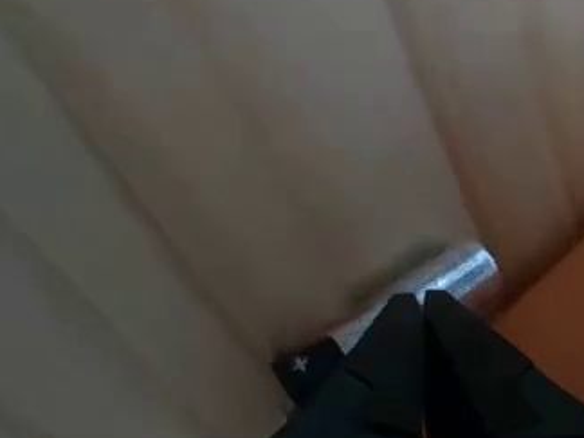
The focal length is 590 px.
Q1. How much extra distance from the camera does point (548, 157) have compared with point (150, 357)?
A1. 2.5 cm.

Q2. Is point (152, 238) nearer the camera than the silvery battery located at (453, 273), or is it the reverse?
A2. Point (152, 238), by the look of it.

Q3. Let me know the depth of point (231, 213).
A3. Approximately 10.8 cm.

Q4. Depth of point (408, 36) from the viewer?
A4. Estimated at 11.1 cm.

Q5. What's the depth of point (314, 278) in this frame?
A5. 12.0 cm, roughly.

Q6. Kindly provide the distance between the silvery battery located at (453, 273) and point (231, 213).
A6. I'd say 5.4 cm.

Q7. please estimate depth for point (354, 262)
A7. Looks like 12.3 cm.

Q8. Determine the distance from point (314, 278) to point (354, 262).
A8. 0.9 cm or so.

